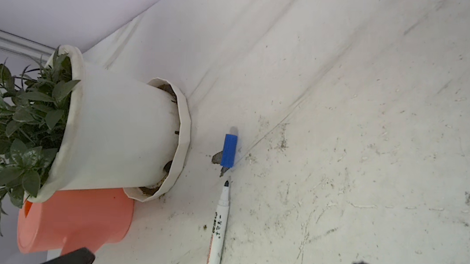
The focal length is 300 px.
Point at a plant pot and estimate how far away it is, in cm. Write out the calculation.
Location: (128, 125)
Edges: (65, 127), (185, 152)
Apparent size = sqrt((185 - 65)^2 + (152 - 127)^2) = 123 px
True size: about 13.6 cm
Distance from the camera = focal length * true size / apparent size = 300 * 13.6 / 123 = 33.2 cm
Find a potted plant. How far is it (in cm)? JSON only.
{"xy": [75, 126], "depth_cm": 28.5}
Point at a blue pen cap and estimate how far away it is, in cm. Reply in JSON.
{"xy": [228, 158], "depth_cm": 32.9}
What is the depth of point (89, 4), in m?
0.540
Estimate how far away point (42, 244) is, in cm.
36.9
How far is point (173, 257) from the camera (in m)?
0.369
